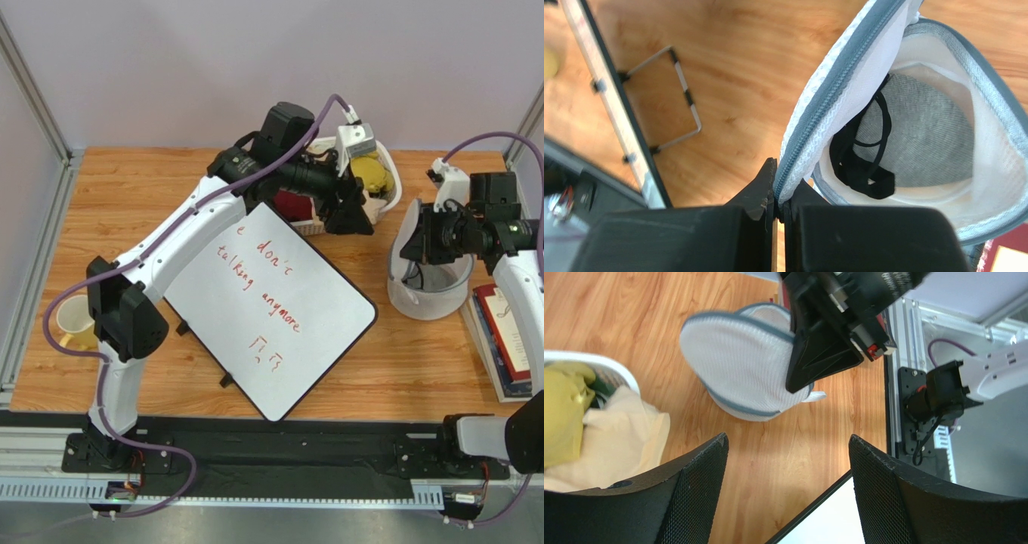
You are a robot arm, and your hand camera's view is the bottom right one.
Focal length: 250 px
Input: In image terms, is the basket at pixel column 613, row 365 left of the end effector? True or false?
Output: true
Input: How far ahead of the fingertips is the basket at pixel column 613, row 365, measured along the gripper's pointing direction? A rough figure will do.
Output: 0.18 metres ahead.
